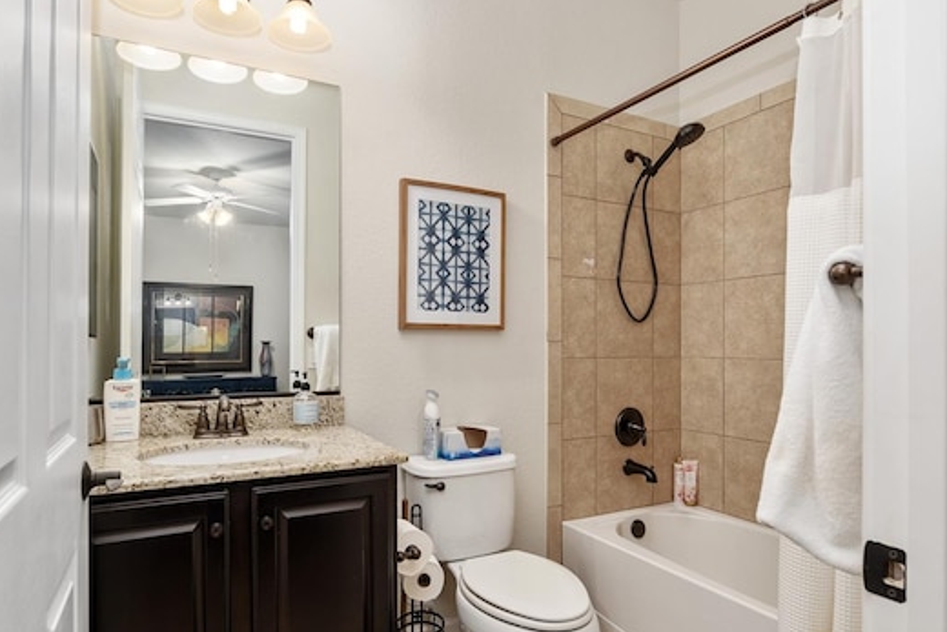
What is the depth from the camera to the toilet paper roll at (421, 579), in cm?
170.8
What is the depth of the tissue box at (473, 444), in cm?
203.1
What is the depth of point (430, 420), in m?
1.968
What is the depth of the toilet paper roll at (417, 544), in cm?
167.9
